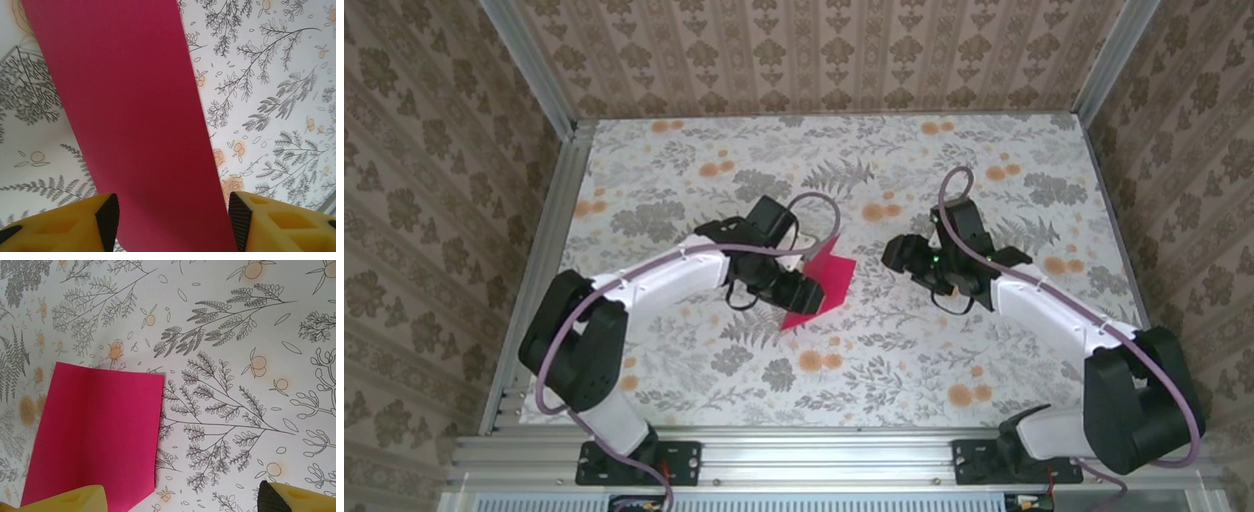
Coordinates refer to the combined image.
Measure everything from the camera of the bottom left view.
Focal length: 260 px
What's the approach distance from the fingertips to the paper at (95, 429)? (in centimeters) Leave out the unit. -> 14.0
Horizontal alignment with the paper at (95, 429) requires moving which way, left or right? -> left
